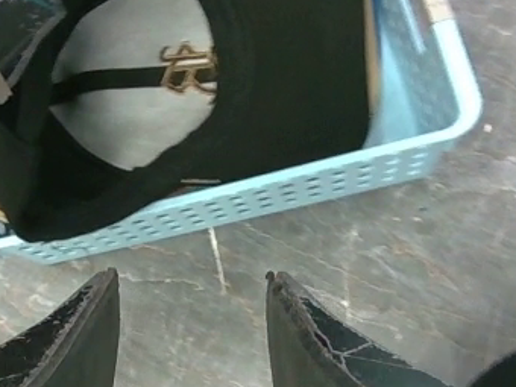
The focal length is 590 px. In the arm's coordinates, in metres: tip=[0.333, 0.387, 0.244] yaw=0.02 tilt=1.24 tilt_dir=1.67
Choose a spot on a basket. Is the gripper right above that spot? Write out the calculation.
Basket: at (430, 90)
Spot straight below the gripper: (280, 375)
Gap right in the image ~ 0.099 m
Gap up in the image ~ 0.152 m
Image right, in the arm's axes = (cos(yaw), sin(yaw)) = (cos(0.02), sin(0.02)) = (1.000, 0.020)
Image up, in the arm's axes = (-sin(yaw), cos(yaw)) = (-0.020, 1.000)
Move = gap right * image right + gap up * image up = 0.099 * (1.000, 0.020) + 0.152 * (-0.020, 1.000) = (0.096, 0.154) m
New position = tip + move = (0.333, 0.387) + (0.096, 0.154) = (0.429, 0.541) m
Distance to move = sqrt(0.096**2 + 0.154**2) = 0.181 m
Lined up (within 0.02 m)? 0.181 >= 0.02, so no
